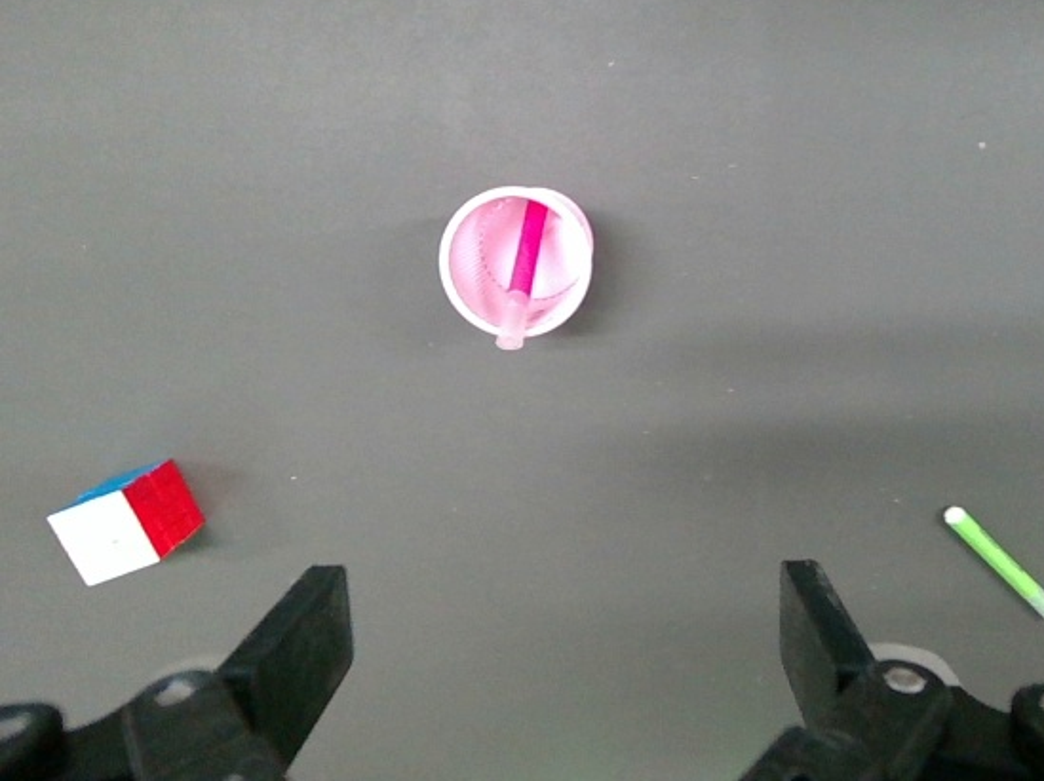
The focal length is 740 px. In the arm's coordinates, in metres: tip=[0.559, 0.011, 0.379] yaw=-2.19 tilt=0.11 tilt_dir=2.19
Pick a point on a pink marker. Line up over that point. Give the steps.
Pink marker: pixel (514, 325)
Going straight down, the gripper lands at: (618, 318)
Error right in the image ≈ -0.060 m
Error up in the image ≈ 0.014 m
Image right, in the arm's axes = (cos(yaw), sin(yaw)) = (cos(-2.19), sin(-2.19)) = (-0.580, -0.814)
Image up, in the arm's axes = (-sin(yaw), cos(yaw)) = (0.814, -0.580)
Move = error right × image right + error up × image up = -0.060 × (-0.580, -0.814) + 0.014 × (0.814, -0.580) = (0.046, 0.041) m
Goal = tip + move = (0.559, 0.011) + (0.046, 0.041) = (0.605, 0.052) m
Distance to move = √(0.046² + 0.041²) = 0.062 m
Lined up before the move (within 0.02 m)? 0.062 ≥ 0.02, so no
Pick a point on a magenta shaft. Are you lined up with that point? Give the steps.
Magenta shaft: pixel (522, 257)
Going straight down, the gripper lands at: (618, 318)
Error right in the image ≈ -0.059 m
Error up in the image ≈ 0.051 m
Image right, in the arm's axes = (cos(yaw), sin(yaw)) = (cos(-2.19), sin(-2.19)) = (-0.580, -0.814)
Image up, in the arm's axes = (-sin(yaw), cos(yaw)) = (0.814, -0.580)
Move = error right × image right + error up × image up = -0.059 × (-0.580, -0.814) + 0.051 × (0.814, -0.580) = (0.076, 0.018) m
Goal = tip + move = (0.559, 0.011) + (0.076, 0.018) = (0.635, 0.029) m
Distance to move = √(0.076² + 0.018²) = 0.078 m
Lined up (within 0.02 m)? 0.078 ≥ 0.02, so no
